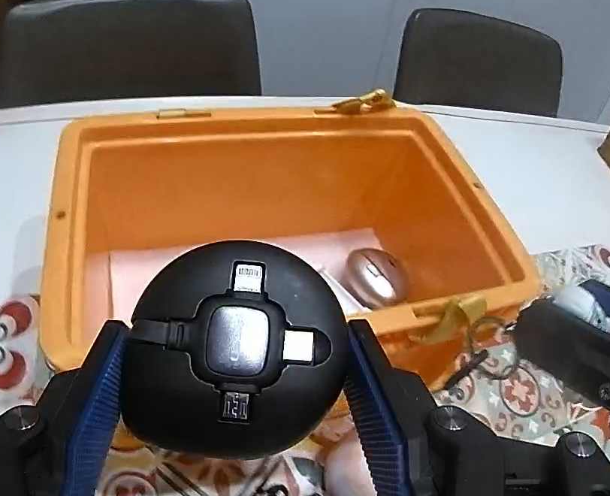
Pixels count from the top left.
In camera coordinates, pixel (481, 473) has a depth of 70 millimetres.
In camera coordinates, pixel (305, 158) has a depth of 366 millimetres.
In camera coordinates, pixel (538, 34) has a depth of 702 millimetres.
